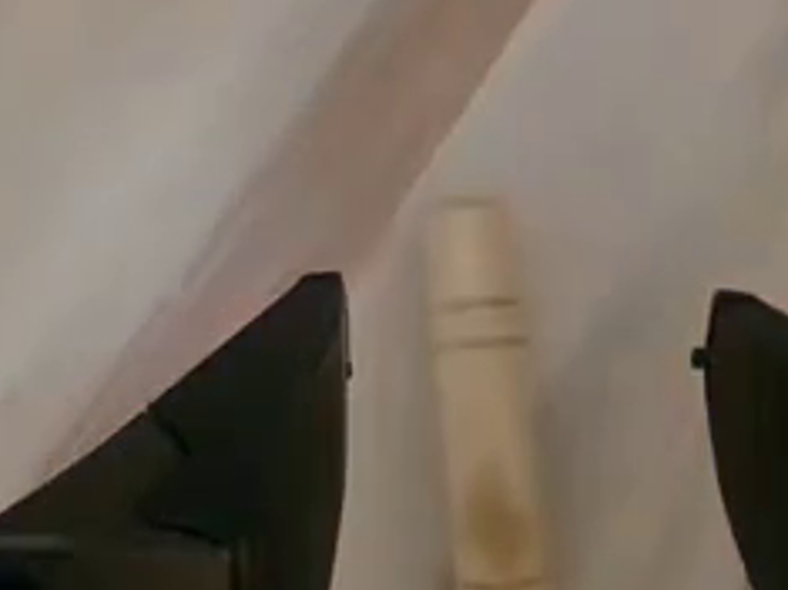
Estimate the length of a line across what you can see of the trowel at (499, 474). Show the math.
Physical size ≈ 1.6 cm
Opposite edges: (448, 480), (535, 470)
Size in pixels = √((535 - 448)² + (480 - 470)²) = 88 px
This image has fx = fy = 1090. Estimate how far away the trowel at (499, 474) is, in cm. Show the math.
Distance = focal length · physical size / size in pixels = 1090 · 1.6 / 88 = 19.8 cm
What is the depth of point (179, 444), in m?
0.071
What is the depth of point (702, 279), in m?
0.219
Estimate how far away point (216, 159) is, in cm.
21.5
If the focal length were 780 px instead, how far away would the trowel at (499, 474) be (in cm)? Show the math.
Distance = focal length · physical size / size in pixels = 780 · 1.6 / 88 = 14.2 cm
